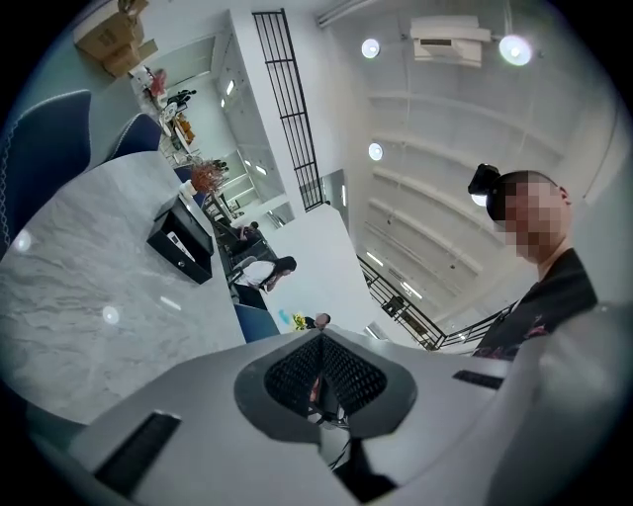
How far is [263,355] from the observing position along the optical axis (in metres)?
0.069

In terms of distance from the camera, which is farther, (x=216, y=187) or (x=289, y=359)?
(x=216, y=187)

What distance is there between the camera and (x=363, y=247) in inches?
290.66

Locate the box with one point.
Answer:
[189, 252]

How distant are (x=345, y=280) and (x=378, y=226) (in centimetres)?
399.5

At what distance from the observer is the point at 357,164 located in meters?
4.677

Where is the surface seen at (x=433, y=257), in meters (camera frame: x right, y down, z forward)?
(4.074, 0.076, 4.575)

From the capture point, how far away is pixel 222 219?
272.9cm

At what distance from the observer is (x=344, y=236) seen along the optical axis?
3977 mm

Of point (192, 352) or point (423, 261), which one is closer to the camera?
point (192, 352)

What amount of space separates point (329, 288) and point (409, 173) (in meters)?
4.198

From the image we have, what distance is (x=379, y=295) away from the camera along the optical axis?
4231 millimetres

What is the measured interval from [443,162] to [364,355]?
5012 mm

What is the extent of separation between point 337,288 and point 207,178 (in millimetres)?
2851

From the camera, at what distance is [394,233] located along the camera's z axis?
18.581 ft

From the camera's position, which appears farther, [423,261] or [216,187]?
[423,261]

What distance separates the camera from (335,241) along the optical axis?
12.654ft

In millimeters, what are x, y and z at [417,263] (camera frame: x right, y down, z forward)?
(3871, 318, 5256)
